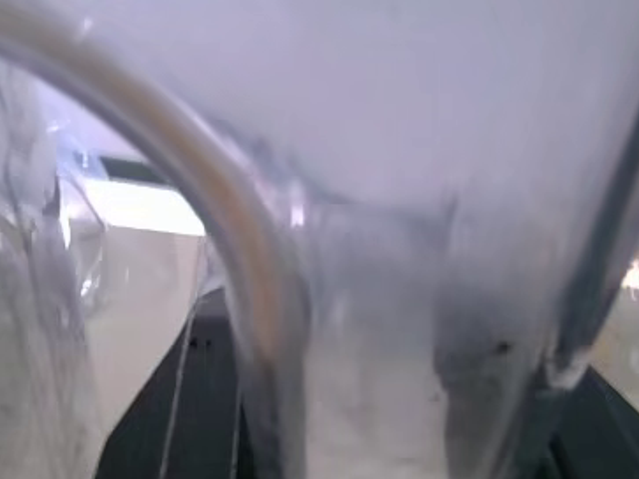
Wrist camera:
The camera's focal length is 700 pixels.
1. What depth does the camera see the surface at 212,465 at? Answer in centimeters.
6.2 cm
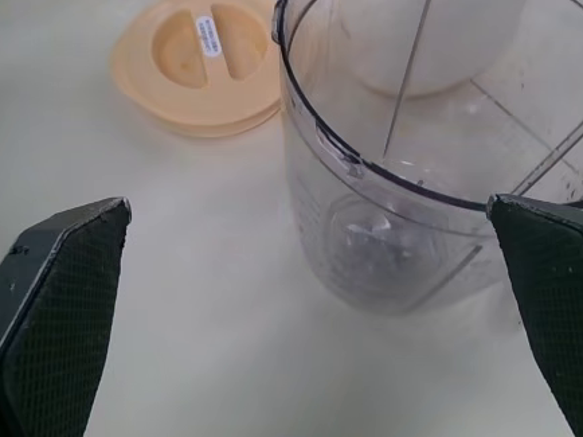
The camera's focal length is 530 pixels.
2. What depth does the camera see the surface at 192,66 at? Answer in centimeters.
34.5 cm
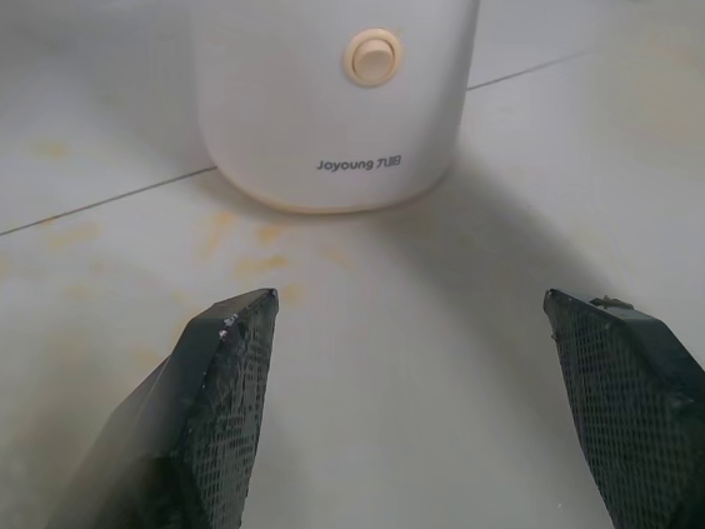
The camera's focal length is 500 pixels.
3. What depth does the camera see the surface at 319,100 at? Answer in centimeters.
19.3 cm
